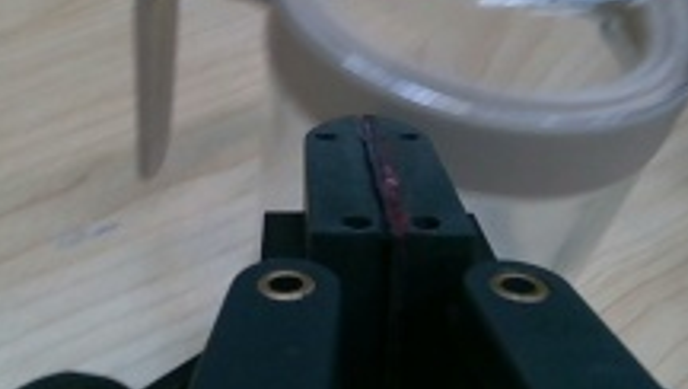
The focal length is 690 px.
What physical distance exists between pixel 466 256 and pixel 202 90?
170mm

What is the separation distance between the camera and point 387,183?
0.295 ft

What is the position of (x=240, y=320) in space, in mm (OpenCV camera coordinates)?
(-10, 12, 67)

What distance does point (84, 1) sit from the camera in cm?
25.8

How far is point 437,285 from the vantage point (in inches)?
3.23

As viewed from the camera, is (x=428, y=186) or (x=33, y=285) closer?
(x=428, y=186)

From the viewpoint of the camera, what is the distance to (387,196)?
88mm

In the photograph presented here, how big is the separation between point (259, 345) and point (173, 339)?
0.117 metres

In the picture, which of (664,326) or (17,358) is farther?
(664,326)

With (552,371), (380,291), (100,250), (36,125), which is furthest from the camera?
(36,125)

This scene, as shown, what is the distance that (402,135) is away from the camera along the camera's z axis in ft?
0.330

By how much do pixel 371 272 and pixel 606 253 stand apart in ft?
0.485

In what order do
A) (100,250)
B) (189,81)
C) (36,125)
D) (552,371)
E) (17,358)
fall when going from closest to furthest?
(552,371), (17,358), (100,250), (36,125), (189,81)

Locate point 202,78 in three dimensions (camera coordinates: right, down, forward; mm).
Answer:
(-50, -41, 238)

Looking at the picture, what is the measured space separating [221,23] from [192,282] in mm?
116

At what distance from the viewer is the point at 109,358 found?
16.7 centimetres

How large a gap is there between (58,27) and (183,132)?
7.3cm

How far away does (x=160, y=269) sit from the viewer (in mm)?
185

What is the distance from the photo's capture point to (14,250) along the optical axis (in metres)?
0.182

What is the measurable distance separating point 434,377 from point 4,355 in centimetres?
12.2

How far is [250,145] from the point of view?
0.722ft

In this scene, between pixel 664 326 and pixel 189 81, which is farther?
pixel 189 81

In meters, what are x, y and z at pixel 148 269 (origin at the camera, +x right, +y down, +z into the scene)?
(-0.053, 0.020, 0.185)
